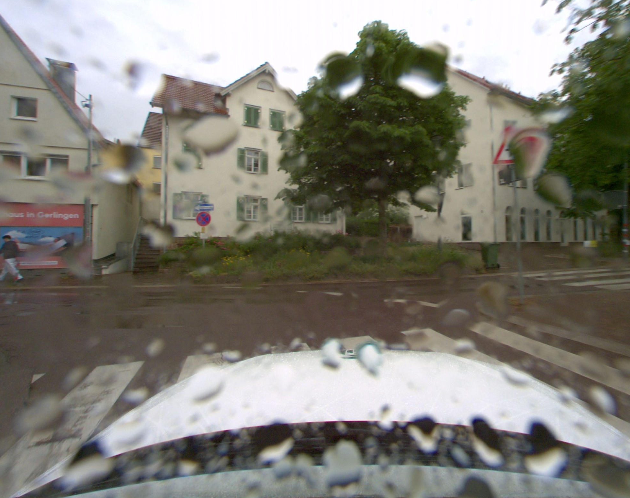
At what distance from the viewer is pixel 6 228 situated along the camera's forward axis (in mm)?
14909

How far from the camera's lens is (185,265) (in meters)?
14.8

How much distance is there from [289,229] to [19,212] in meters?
11.6

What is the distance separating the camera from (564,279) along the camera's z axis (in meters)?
8.64

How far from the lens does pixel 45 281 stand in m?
14.9

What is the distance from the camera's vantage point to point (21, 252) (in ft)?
47.3

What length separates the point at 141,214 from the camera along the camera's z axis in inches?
1038

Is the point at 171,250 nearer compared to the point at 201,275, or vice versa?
the point at 201,275

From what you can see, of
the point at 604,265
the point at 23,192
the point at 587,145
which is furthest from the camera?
the point at 23,192

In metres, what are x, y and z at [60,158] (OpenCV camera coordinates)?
(-11.27, -4.06, 15.16)

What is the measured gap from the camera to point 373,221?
897 inches

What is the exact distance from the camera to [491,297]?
629 cm

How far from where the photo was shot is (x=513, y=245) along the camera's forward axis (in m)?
19.9

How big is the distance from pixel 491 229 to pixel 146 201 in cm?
2610

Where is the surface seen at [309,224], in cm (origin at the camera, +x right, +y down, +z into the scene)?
(-26, -149, 1914)

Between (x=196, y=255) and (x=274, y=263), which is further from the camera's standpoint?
(x=196, y=255)

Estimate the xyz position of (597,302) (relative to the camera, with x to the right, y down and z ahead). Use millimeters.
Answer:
(5427, 1032, 5497)

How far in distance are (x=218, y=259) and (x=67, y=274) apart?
21.1 feet

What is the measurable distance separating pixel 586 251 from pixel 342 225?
1302cm

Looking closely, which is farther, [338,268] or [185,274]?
[185,274]

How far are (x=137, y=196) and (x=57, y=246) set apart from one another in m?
11.8

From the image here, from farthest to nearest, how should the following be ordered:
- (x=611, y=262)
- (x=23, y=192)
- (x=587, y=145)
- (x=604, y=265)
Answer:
(x=23, y=192), (x=611, y=262), (x=604, y=265), (x=587, y=145)

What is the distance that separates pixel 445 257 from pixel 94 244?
51.1 ft
